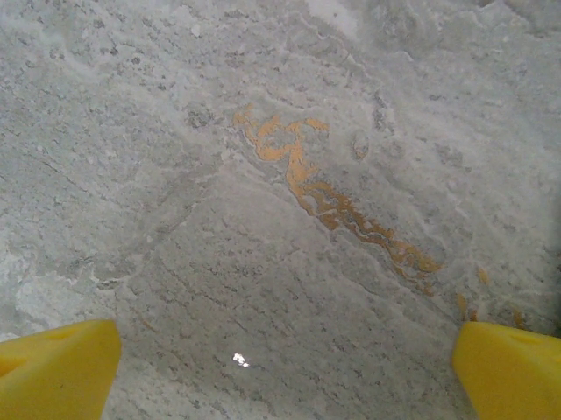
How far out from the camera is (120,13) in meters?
0.106

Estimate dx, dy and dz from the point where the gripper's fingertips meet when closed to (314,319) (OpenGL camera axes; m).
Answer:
(0.007, 0.004, -0.005)

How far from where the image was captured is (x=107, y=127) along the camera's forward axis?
108 mm

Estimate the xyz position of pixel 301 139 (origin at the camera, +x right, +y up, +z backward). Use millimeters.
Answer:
(5, 20, -98)

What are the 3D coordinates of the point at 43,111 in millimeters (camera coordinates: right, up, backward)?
(-79, 32, -111)

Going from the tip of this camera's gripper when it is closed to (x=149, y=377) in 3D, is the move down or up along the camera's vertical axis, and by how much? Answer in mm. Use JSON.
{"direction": "down", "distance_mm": 17}

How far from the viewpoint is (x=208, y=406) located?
0.341ft

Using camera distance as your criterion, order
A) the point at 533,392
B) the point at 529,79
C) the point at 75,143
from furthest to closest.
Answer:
the point at 75,143, the point at 529,79, the point at 533,392

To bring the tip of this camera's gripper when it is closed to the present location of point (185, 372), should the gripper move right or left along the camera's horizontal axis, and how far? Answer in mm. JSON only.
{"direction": "left", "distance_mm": 32}

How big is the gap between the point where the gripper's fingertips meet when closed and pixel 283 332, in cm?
0.7

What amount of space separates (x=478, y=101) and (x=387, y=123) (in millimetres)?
24

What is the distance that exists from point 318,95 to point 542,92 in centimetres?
5.7

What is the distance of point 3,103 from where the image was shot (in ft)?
0.373

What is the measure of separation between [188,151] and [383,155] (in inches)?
2.23

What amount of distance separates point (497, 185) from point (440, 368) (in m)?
0.052

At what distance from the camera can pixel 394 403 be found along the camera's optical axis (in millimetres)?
95

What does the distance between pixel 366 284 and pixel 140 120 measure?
84mm

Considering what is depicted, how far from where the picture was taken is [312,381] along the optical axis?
0.323 ft

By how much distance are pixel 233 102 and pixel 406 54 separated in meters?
0.050

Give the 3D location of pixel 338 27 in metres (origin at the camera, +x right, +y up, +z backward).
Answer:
(0.015, 0.051, -0.095)

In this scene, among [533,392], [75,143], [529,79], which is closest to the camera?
[533,392]

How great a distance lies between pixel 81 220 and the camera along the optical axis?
110 mm

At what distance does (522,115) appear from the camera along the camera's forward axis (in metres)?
0.088

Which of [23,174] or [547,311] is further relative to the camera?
[23,174]

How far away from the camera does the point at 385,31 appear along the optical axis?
93mm

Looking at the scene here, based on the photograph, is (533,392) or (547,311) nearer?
(533,392)

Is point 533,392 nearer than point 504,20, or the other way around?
point 533,392
